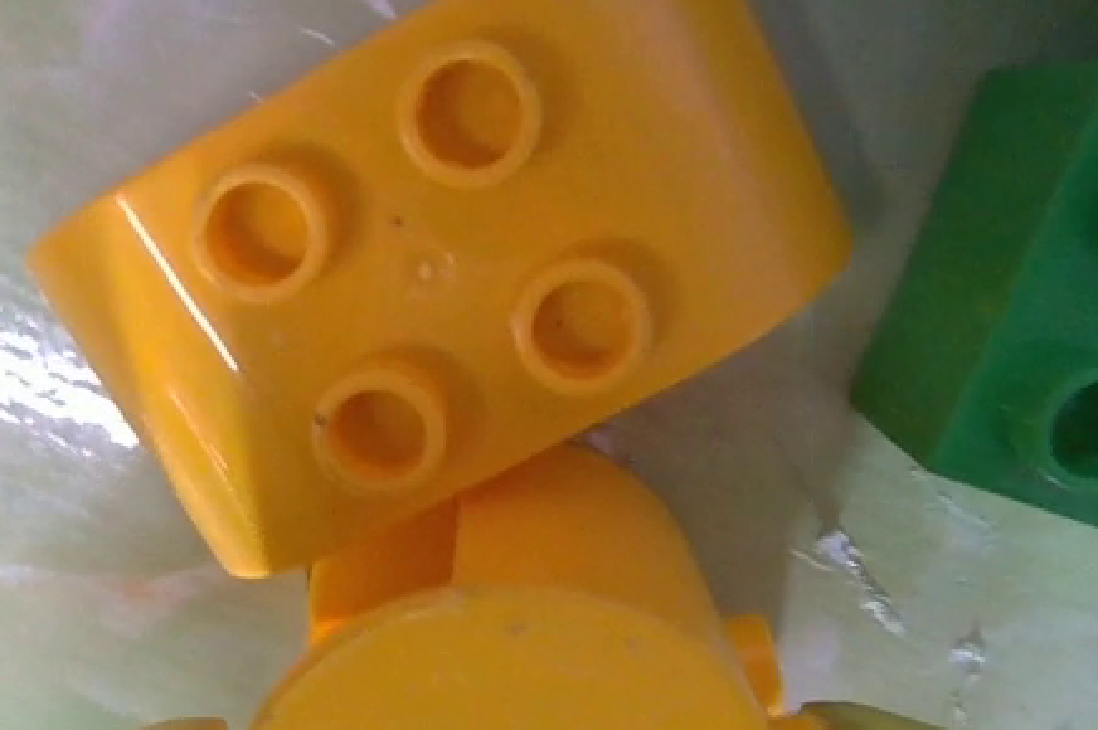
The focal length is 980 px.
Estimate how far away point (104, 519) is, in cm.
9.5
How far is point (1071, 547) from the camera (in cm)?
9.5
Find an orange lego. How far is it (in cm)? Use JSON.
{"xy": [547, 197], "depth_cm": 6.8}
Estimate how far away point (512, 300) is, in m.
0.069
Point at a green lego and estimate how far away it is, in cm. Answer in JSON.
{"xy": [1079, 358], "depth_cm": 6.9}
